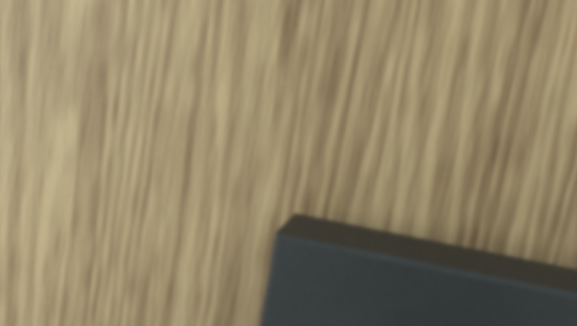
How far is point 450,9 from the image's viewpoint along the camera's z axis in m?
0.17

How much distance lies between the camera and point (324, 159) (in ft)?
0.57

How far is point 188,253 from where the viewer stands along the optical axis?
0.18m

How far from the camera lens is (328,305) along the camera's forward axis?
5.93 inches

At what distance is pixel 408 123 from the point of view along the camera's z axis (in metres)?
0.17
